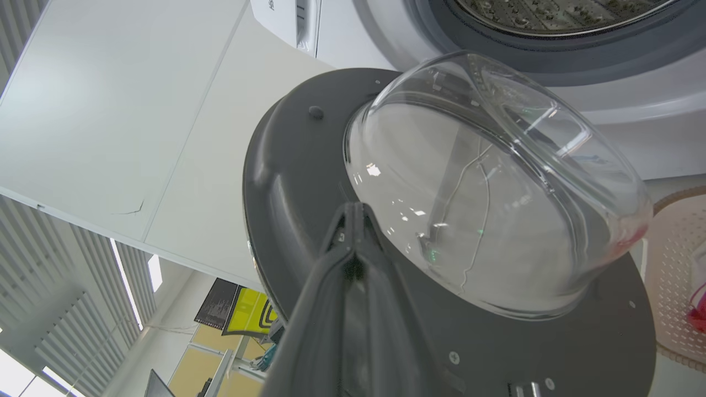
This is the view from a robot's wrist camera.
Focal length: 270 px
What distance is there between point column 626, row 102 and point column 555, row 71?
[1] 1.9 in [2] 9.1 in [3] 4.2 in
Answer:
3
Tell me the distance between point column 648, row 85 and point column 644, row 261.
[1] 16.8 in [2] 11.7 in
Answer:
2
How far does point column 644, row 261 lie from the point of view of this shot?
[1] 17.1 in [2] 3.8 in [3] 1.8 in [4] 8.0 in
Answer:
1
